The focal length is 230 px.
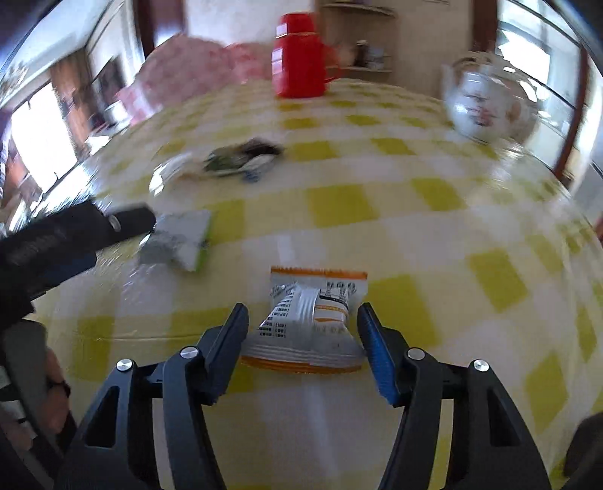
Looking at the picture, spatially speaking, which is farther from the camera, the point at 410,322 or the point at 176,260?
the point at 176,260

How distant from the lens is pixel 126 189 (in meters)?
0.252

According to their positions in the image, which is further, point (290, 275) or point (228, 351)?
point (290, 275)

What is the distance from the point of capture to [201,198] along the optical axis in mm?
218

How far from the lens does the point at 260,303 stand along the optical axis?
0.462 feet

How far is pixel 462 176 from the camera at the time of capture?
235 mm

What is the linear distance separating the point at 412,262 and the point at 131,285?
0.221 meters

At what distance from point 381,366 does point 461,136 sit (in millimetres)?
466

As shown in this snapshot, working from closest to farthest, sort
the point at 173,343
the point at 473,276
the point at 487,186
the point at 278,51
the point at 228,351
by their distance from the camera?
1. the point at 228,351
2. the point at 173,343
3. the point at 473,276
4. the point at 487,186
5. the point at 278,51

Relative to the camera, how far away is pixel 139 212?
13.1 cm

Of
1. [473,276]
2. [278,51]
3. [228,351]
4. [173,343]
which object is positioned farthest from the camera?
[278,51]

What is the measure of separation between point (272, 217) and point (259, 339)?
114 mm

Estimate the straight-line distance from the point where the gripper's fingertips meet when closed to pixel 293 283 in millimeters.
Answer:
19

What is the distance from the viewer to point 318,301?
0.116 metres

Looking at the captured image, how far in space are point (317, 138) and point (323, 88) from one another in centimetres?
29.3

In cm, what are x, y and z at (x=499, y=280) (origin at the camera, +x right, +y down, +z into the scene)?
(16.3, 2.5, 13.8)

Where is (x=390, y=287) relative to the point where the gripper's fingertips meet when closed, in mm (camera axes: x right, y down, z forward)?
(57, -12, 15)

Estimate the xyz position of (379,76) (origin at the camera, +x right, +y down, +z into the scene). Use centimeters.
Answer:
(41.3, -92.4, 92.9)

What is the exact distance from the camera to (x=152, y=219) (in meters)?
0.142

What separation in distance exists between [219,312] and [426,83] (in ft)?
4.588

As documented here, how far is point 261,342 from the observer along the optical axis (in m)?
0.102

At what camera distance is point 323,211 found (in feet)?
0.639

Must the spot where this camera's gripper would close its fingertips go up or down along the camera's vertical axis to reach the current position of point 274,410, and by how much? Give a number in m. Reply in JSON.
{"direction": "down", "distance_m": 0.047}

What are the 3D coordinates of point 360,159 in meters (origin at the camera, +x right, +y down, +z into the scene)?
(0.070, -0.108, 0.255)

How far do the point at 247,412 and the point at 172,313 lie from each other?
8.3 centimetres

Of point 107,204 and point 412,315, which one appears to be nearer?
point 412,315

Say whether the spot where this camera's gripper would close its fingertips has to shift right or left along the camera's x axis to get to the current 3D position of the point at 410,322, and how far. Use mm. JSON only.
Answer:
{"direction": "right", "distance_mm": 66}
